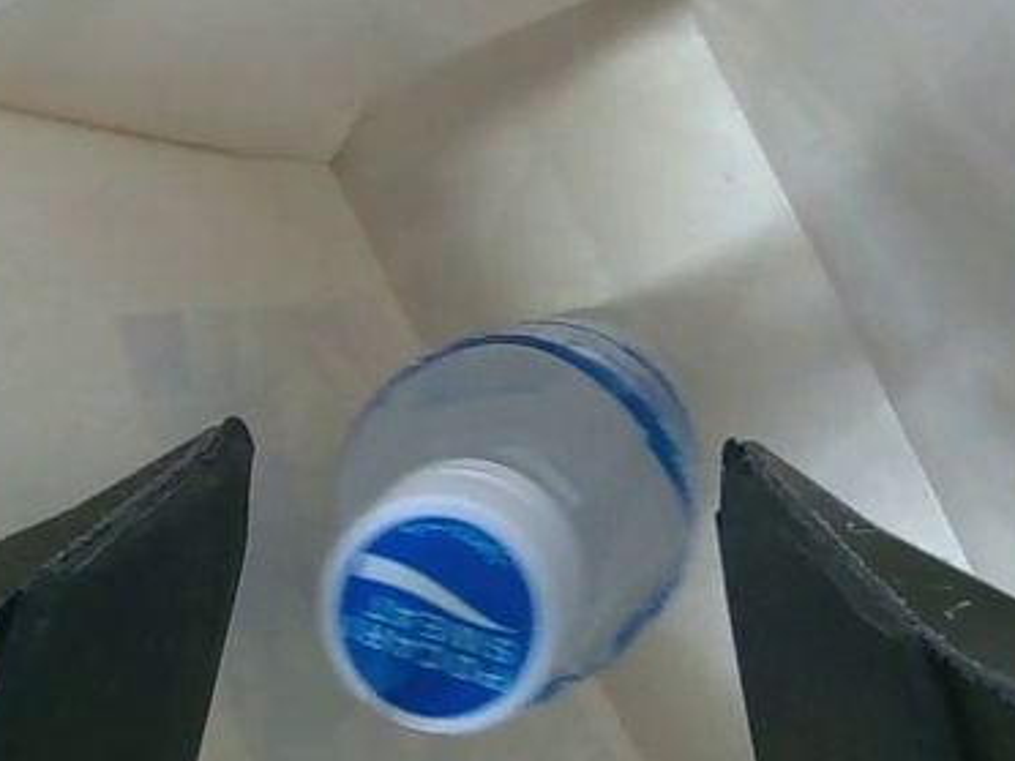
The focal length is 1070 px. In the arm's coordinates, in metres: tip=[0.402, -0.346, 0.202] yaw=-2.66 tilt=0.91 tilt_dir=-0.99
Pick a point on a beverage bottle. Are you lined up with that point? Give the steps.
Beverage bottle: at (476, 585)
Spot straight below the gripper: (483, 458)
Error right in the image ~ 0.003 m
Error up in the image ~ -0.013 m
Image right, in the arm's axes = (cos(yaw), sin(yaw)) = (cos(-2.66), sin(-2.66)) = (-0.886, -0.463)
Image up, in the arm's axes = (-sin(yaw), cos(yaw)) = (0.463, -0.886)
Move = error right * image right + error up * image up = 0.003 * (-0.886, -0.463) + (-0.013) * (0.463, -0.886) = (-0.009, 0.010) m
Goal = tip + move = (0.402, -0.346) + (-0.009, 0.010) = (0.393, -0.336) m
Length of the move = sqrt((-0.009)**2 + 0.010**2) = 0.013 m
Lined up (within 0.02 m)? 0.013 < 0.02, so yes
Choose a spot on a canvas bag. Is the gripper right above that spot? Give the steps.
Canvas bag: at (967, 216)
Spot straight below the gripper: (483, 458)
Error right in the image ~ 0.077 m
Error up in the image ~ 0.039 m
Image right, in the arm's axes = (cos(yaw), sin(yaw)) = (cos(-2.66), sin(-2.66)) = (-0.886, -0.463)
Image up, in the arm's axes = (-sin(yaw), cos(yaw)) = (0.463, -0.886)
Move = error right * image right + error up * image up = 0.077 * (-0.886, -0.463) + 0.039 * (0.463, -0.886) = (-0.050, -0.070) m
Goal = tip + move = (0.402, -0.346) + (-0.050, -0.070) = (0.352, -0.416) m
Length of the move = sqrt((-0.050)**2 + (-0.070)**2) = 0.086 m
Lined up (within 0.02 m)? 0.086 >= 0.02, so no
